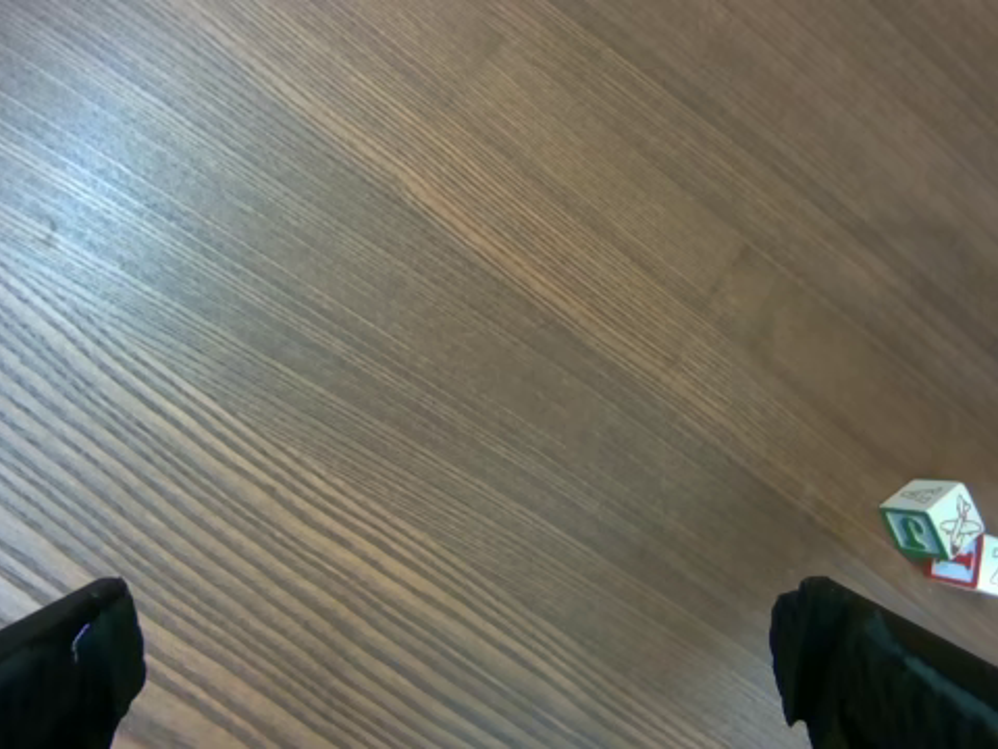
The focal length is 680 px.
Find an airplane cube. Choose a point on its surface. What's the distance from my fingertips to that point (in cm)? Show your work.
Where the fingertips would meet: at (461, 615), depth: about 9.5 cm
Airplane cube: at (930, 512), depth: about 34.3 cm
Ahead = object depth - fingertip depth = 34.3 - 9.5 = 24.8 cm
Right of the fingertips: about 23.8 cm
Down from the fingertips: about 3.6 cm
Total distance = sqrt(ahead^2 + right^2 + down^2) = sqrt(24.8^2 + 23.8^2 + 3.6^2) = 34.6 cm
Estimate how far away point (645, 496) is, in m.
0.33
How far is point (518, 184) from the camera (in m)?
0.32
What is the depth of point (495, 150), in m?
0.32
